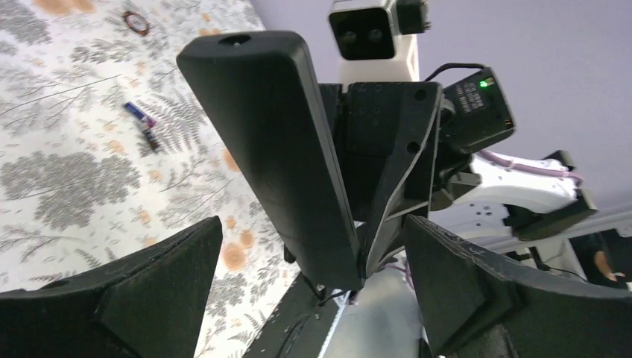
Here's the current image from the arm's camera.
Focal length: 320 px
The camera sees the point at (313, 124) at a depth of ninety-three millimetres.
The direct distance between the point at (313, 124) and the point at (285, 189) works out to thirty-five millimetres.
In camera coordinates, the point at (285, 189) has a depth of one hundred twenty millimetres.
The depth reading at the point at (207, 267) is one hundred twenty-nine millimetres.
